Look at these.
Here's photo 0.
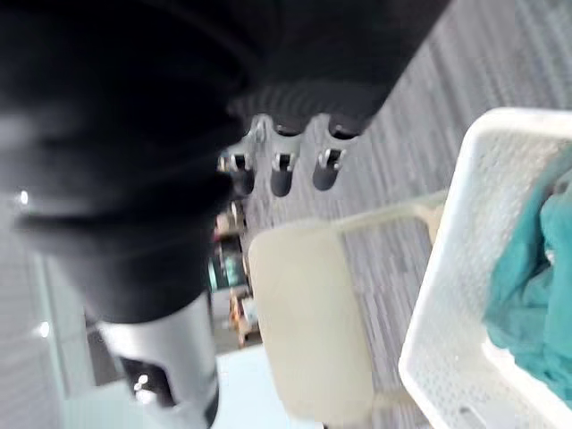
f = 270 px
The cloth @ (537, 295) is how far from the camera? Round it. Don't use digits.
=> Eleven inches.
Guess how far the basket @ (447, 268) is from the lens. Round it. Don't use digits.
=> Twelve inches.
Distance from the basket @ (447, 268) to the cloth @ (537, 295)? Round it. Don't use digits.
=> Three inches.
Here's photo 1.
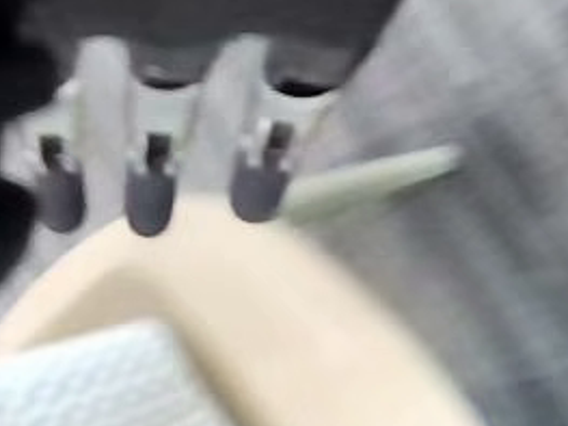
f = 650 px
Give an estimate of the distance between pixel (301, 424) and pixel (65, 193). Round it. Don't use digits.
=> Six inches.
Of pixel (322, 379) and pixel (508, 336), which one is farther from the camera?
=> Pixel (508, 336).
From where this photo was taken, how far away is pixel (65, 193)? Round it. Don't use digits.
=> Seven inches.
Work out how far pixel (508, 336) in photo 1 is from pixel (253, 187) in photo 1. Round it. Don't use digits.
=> Twenty-one inches.
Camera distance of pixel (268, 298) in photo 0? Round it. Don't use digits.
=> Twenty-two inches.
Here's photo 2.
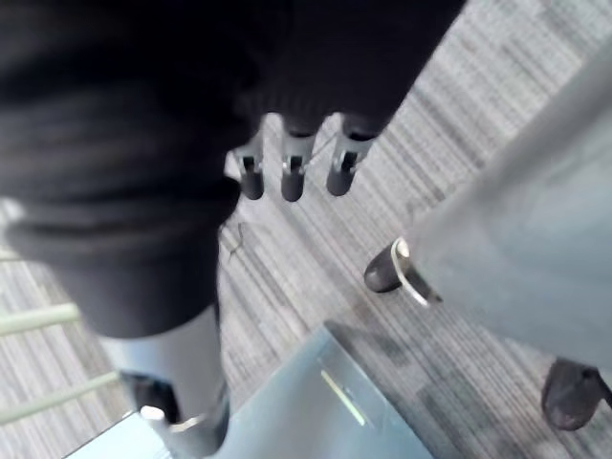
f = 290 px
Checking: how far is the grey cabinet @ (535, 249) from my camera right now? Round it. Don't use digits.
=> Four inches.
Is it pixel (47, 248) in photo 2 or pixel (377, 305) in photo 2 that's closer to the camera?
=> Pixel (47, 248) in photo 2.
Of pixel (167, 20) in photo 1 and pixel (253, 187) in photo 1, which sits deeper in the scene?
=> Pixel (253, 187) in photo 1.
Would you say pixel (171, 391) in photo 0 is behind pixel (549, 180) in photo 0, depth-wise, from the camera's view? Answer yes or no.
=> No.
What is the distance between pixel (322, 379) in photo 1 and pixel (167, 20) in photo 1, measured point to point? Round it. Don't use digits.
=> Eight inches.
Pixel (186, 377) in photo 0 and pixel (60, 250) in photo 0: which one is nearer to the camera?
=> Pixel (60, 250) in photo 0.
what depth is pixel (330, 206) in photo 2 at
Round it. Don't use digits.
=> Twenty-two inches.
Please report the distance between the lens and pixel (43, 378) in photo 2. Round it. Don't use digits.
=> Forty-one inches.
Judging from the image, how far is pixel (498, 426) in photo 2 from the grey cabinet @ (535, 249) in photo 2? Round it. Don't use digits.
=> Twenty-two inches.
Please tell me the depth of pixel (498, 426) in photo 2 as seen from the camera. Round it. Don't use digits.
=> Nineteen inches.
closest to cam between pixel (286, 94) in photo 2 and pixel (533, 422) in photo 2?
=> Pixel (286, 94) in photo 2.
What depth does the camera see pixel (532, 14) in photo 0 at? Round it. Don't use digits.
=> Twenty-four inches.
